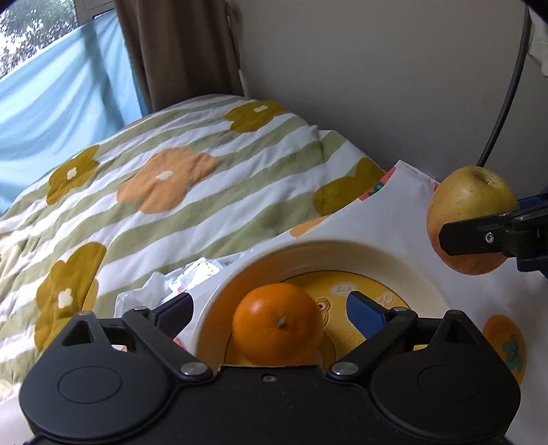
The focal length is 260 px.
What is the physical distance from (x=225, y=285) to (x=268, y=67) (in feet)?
3.62

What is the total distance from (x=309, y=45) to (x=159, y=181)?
70.6 cm

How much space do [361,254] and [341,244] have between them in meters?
0.02

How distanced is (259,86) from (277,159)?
0.70 meters

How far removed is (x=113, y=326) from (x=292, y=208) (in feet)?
1.52

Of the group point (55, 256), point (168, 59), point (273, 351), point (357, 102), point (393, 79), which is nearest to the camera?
point (273, 351)

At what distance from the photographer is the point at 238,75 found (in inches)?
43.86

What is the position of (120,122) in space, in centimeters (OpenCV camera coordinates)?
(-80.0, -61.5, 110.2)

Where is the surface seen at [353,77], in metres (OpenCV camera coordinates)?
(0.277, -0.527, 0.688)

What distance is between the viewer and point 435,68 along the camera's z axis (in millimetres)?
452

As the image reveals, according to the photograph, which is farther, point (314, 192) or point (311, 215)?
point (314, 192)

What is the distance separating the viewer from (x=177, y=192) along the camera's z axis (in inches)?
23.63

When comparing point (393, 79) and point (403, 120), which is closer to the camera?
point (393, 79)

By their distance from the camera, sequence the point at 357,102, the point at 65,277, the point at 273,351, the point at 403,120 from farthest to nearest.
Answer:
the point at 357,102 → the point at 403,120 → the point at 65,277 → the point at 273,351

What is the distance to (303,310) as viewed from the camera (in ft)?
0.50

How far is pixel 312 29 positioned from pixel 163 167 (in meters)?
0.69

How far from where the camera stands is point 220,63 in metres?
1.07

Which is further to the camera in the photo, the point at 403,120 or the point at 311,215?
the point at 403,120

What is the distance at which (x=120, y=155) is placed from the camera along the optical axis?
745 millimetres

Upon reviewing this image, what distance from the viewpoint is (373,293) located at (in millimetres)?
202

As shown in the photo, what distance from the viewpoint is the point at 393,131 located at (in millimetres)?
701

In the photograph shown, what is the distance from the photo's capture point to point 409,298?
187 mm

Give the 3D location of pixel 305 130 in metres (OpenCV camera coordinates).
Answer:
(0.102, -0.301, 0.675)
